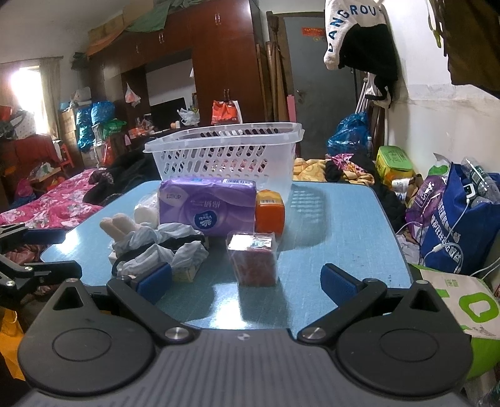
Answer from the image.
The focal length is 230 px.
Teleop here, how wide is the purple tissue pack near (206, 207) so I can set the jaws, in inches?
I'd say 2.6 in.
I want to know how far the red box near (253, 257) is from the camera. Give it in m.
About 0.212 m.
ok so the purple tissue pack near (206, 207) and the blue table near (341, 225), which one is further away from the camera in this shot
The blue table, it's more distant.
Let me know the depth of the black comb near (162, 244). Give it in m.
About 0.227 m.
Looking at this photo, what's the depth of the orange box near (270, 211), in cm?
30.0 cm, roughly.
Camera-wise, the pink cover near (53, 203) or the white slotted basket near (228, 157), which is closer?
Going with the white slotted basket.
